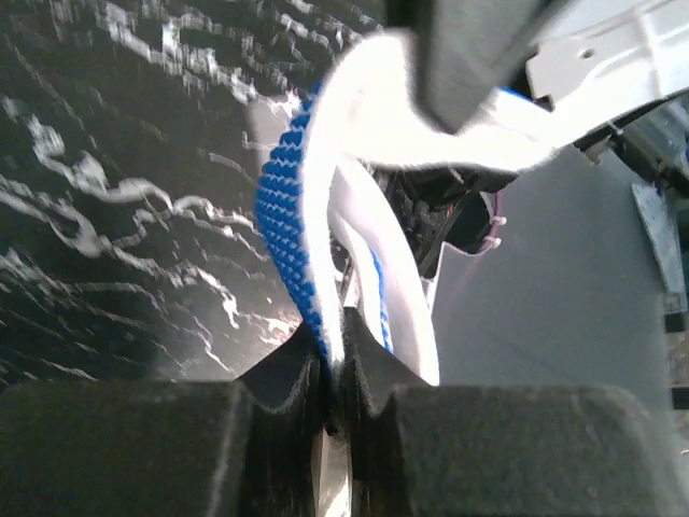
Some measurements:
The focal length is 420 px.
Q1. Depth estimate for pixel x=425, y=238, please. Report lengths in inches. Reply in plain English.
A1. The distance between the lens and pixel x=425, y=238 is 16.1 inches.

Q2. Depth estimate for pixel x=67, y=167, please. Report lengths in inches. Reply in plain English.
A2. The distance between the lens and pixel x=67, y=167 is 10.7 inches.

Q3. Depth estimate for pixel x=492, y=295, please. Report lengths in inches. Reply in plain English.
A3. The distance between the lens and pixel x=492, y=295 is 17.3 inches.

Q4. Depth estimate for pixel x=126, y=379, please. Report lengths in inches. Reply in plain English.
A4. The distance between the lens and pixel x=126, y=379 is 10.1 inches.

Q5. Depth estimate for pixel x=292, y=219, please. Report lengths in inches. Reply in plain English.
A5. The distance between the lens and pixel x=292, y=219 is 3.9 inches.

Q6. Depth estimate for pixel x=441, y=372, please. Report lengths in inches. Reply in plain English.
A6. The distance between the lens and pixel x=441, y=372 is 14.9 inches.

